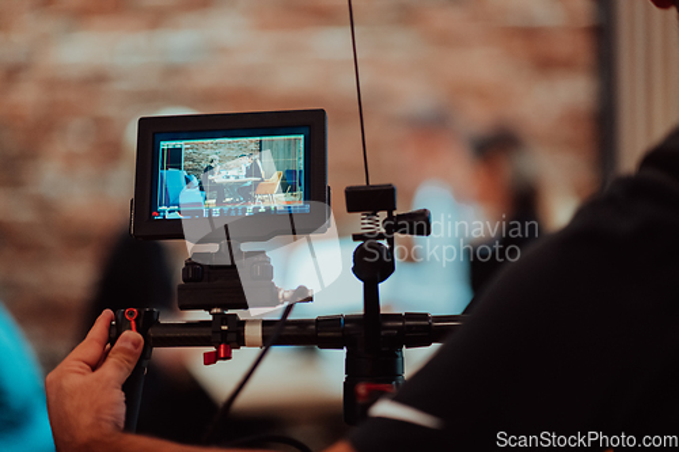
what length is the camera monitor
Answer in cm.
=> 19.1 centimeters
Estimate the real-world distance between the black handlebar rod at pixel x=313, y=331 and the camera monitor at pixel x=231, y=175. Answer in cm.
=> 18.6 centimeters
